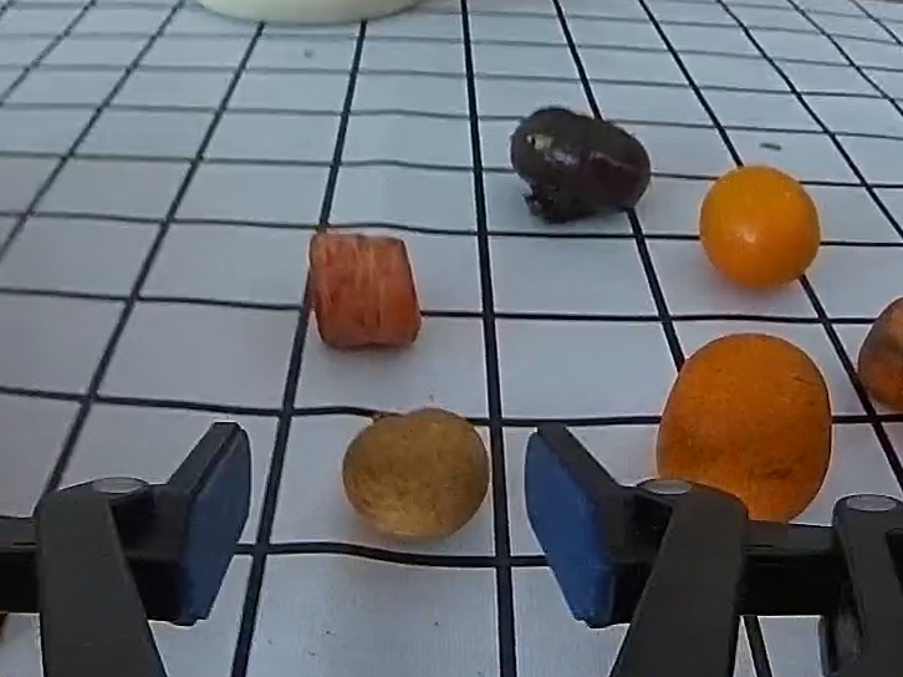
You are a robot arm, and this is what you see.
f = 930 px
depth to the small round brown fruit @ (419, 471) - 165mm.
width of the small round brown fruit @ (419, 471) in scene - 28mm.
